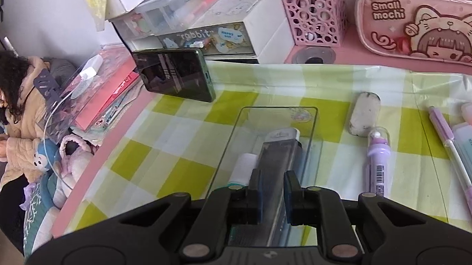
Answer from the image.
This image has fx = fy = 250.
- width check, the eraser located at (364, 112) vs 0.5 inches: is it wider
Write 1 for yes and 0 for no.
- 1
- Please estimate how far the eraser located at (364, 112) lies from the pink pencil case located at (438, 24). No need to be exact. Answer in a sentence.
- The Euclidean distance from the eraser located at (364, 112) to the pink pencil case located at (438, 24) measures 5 inches.
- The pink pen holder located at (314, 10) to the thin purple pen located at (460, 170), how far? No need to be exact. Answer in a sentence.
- Measured point to point, the pink pen holder located at (314, 10) and the thin purple pen located at (460, 170) are 10 inches apart.
